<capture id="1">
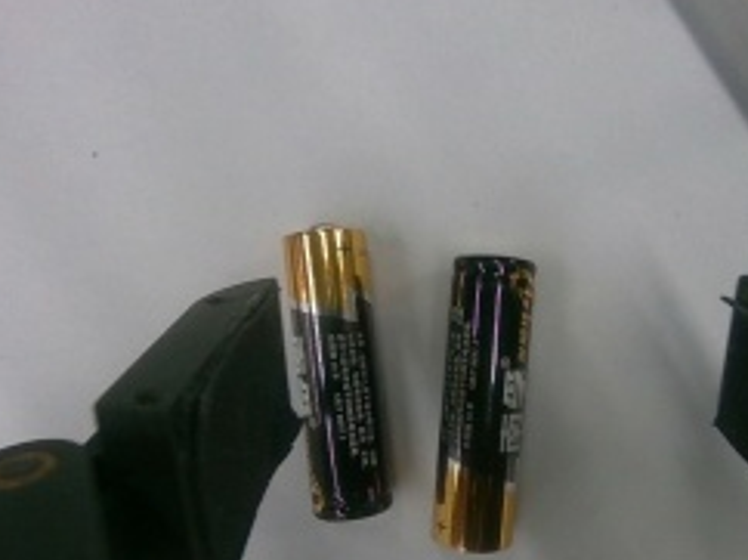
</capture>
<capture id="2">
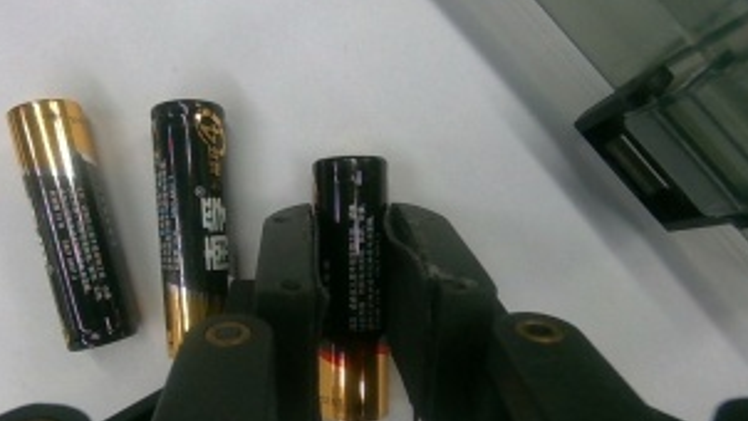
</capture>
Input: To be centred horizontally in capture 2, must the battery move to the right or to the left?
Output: right
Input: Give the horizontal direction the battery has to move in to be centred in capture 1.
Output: left
